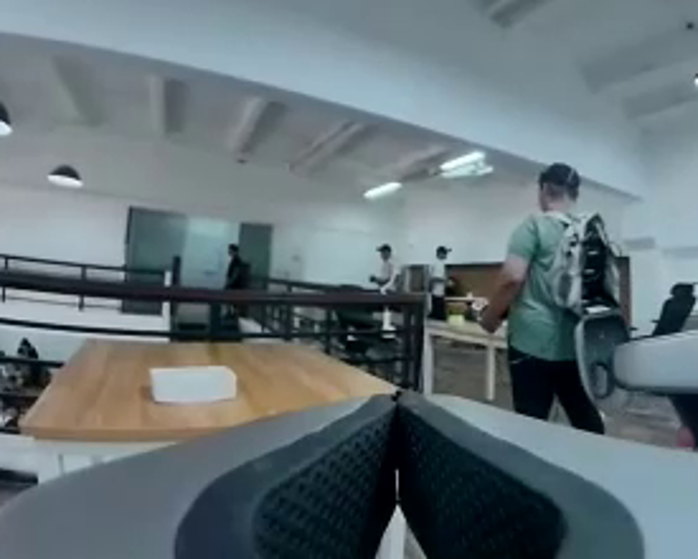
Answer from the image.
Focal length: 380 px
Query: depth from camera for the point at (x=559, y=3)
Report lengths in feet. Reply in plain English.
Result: The point at (x=559, y=3) has a depth from the camera of 8.4 ft.
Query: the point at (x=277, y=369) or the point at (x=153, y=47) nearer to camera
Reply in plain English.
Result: Comparing the point at (x=277, y=369) and the point at (x=153, y=47), the smaller distance from the camera belongs to the point at (x=277, y=369).
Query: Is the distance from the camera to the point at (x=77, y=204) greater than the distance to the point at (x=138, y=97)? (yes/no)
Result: Yes
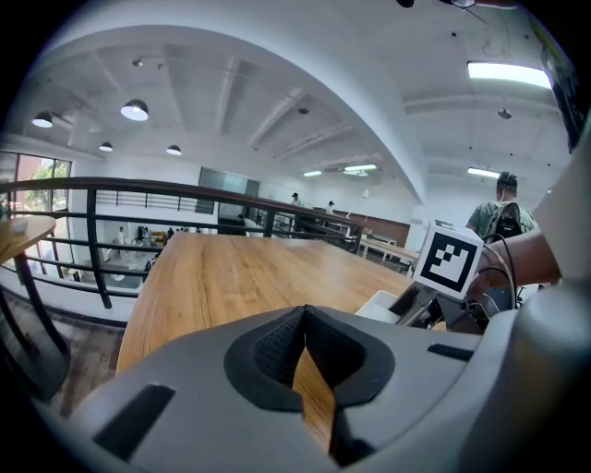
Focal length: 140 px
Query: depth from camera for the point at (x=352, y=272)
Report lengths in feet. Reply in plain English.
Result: The point at (x=352, y=272) has a depth from the camera of 1.9 ft.
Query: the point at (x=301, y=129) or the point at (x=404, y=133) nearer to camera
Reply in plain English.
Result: Comparing the point at (x=301, y=129) and the point at (x=404, y=133), the smaller distance from the camera belongs to the point at (x=404, y=133).
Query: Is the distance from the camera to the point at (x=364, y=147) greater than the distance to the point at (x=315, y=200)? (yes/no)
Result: No
